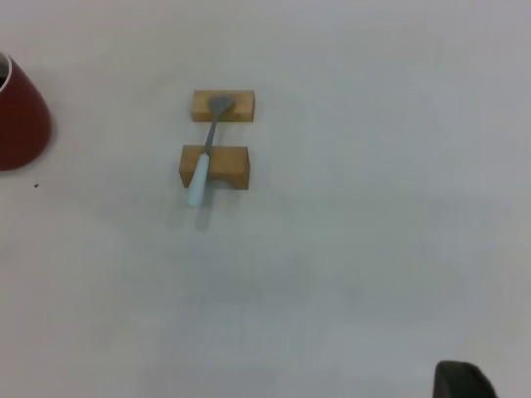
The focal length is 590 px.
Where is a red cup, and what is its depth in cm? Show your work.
Position in the image: (3, 121)
Edge pixels: (10, 58), (10, 169)
Apparent span = 169 - 58 = 111 px
Actual span: about 10.5 cm
Depth = focal length * actual span / apparent span = 590 * 10.5 / 111 = 55.8 cm
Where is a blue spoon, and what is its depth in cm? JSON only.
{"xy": [204, 161], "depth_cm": 52.5}
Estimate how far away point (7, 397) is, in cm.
47.2
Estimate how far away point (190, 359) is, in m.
0.481
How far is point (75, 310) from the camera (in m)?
0.506
